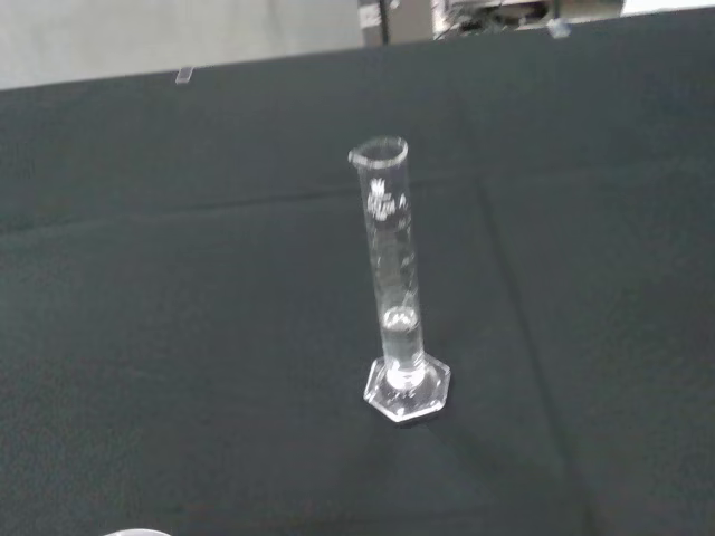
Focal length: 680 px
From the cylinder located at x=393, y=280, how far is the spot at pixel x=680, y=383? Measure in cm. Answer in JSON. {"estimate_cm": 21.5}
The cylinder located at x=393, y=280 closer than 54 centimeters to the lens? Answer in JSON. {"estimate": true}
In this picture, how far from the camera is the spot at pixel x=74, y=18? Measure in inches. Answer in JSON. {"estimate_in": 75.2}
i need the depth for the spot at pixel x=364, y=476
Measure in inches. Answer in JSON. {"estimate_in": 17.1}
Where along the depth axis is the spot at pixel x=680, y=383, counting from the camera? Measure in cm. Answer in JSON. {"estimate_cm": 46.2}
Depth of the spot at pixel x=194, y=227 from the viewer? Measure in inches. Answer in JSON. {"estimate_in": 25.8}
